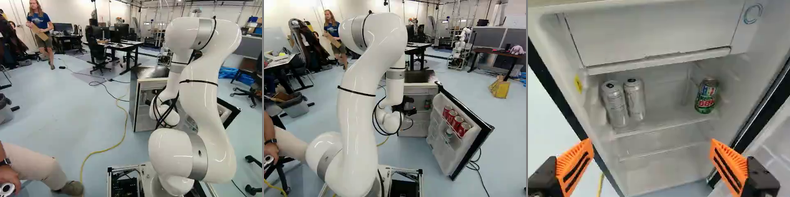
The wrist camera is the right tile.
(1) width check, the green can @ (706, 96) vs 15 centimeters: is it wider
Solution: no
(2) How far does the green can @ (706, 96) lie from the point of view of this shot? Measure in cm.
Solution: 47.9
(3) What is the real-world size of the green can @ (706, 96) at its longest? Measure in cm.
Solution: 12.6
